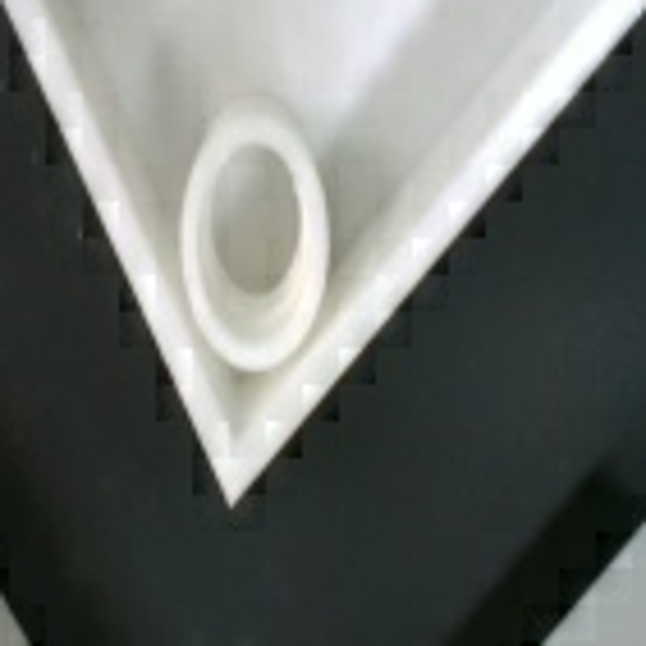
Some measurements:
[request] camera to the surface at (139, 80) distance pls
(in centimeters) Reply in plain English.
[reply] Roughly 18 centimeters from the viewpoint.
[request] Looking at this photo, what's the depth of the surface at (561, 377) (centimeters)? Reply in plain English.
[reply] I'd say 20 centimeters.
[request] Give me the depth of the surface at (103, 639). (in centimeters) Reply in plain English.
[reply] That's 20 centimeters.
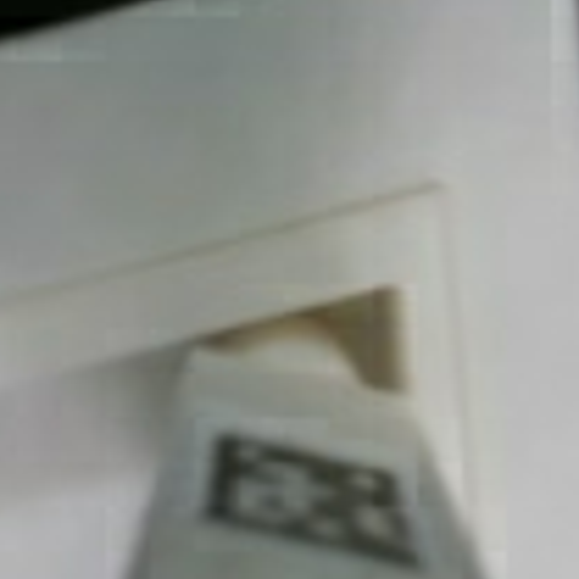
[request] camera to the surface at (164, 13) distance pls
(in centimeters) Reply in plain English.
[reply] Roughly 12 centimeters from the viewpoint.
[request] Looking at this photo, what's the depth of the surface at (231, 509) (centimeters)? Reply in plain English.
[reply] I'd say 8 centimeters.
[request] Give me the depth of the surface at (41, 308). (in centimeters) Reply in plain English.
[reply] That's 12 centimeters.
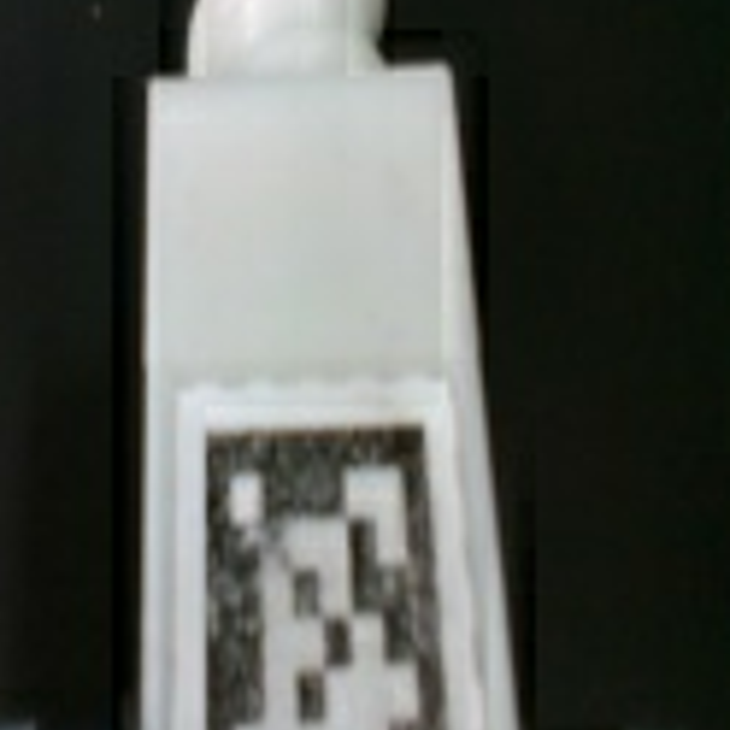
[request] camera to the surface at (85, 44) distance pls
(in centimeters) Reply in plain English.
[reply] Roughly 13 centimeters from the viewpoint.
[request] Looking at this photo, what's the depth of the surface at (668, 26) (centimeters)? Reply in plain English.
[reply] I'd say 14 centimeters.
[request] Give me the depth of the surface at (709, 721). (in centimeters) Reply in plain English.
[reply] That's 11 centimeters.
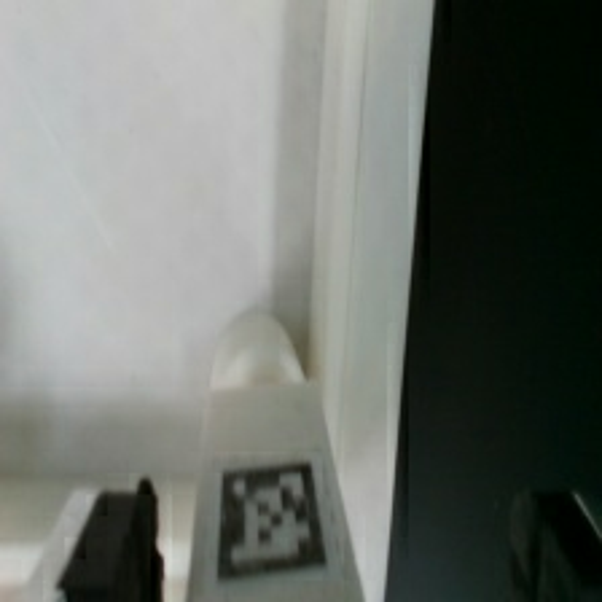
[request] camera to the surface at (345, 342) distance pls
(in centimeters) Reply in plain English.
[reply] Roughly 13 centimeters from the viewpoint.
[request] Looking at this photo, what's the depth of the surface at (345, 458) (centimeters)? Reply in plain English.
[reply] I'd say 14 centimeters.
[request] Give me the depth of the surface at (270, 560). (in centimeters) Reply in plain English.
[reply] That's 8 centimeters.
